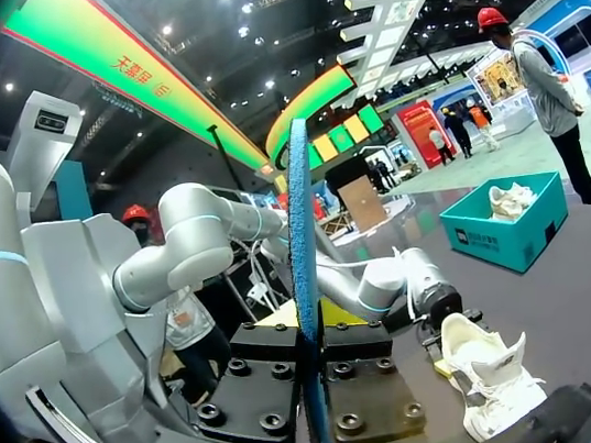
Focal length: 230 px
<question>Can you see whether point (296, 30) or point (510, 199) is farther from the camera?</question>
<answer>Point (296, 30)</answer>
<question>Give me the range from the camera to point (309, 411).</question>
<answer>Roughly 0.08 meters</answer>
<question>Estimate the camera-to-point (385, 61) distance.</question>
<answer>Roughly 6.13 meters</answer>
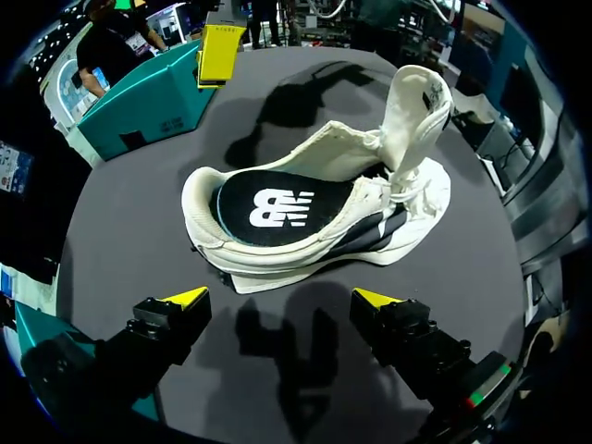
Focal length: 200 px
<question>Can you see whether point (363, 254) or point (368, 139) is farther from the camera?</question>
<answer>Point (363, 254)</answer>
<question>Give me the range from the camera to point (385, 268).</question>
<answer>Roughly 0.19 meters</answer>
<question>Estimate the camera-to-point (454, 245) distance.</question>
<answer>Roughly 0.19 meters</answer>
